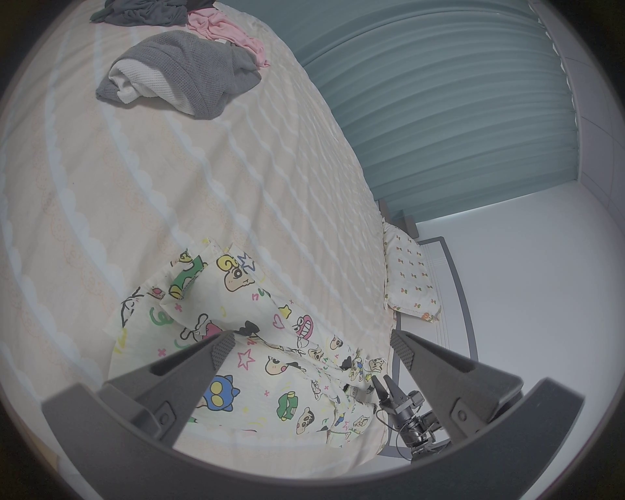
Q: Which is farther out, the spot at (361, 225) or the spot at (224, 201)?
A: spot at (361, 225)
Q: dist the spot at (435, 167) to the spot at (224, 201)? Give it in cm. Digits only.
A: 163.0
Q: Report the depth value at the spot at (435, 167). Give it in cm. Digits only.
A: 114.4
